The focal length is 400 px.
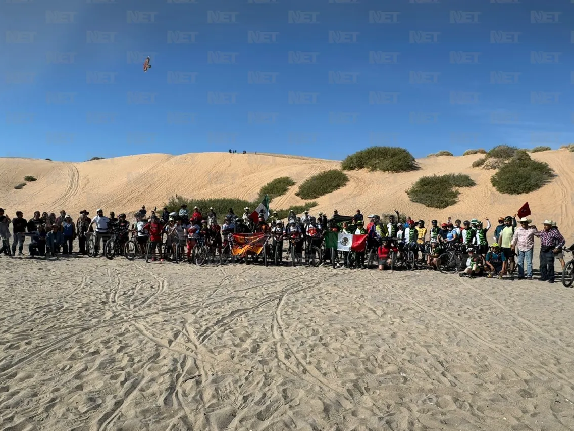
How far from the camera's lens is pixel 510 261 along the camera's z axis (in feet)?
38.4

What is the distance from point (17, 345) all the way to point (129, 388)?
2.09m

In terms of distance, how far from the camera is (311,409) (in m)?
4.05

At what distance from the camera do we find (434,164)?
119ft

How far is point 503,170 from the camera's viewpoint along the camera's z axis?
89.0 ft

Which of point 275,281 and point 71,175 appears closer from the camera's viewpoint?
point 275,281

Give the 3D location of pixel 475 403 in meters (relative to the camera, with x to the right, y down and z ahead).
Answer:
(2.03, 2.03, 4.32)

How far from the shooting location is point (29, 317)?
21.0 feet

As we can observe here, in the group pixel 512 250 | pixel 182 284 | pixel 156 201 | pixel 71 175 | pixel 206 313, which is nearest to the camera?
pixel 206 313

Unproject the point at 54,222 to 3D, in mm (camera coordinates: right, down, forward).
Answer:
(-7997, 226, 13747)

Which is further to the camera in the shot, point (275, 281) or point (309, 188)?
point (309, 188)

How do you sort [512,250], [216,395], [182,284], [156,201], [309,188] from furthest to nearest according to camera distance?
[156,201]
[309,188]
[512,250]
[182,284]
[216,395]

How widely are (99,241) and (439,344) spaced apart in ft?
37.0

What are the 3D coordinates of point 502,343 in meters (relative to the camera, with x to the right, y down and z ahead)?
(3.29, 1.96, 6.12)

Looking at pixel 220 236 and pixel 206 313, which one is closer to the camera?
pixel 206 313

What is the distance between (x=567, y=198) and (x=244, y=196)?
23717mm

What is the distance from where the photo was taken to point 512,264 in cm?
1168

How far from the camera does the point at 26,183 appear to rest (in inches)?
1701

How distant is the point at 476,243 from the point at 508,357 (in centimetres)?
702

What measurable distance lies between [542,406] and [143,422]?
414 centimetres

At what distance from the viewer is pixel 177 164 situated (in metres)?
47.6

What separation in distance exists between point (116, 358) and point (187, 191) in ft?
117

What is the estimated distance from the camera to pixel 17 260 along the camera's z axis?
12.1m
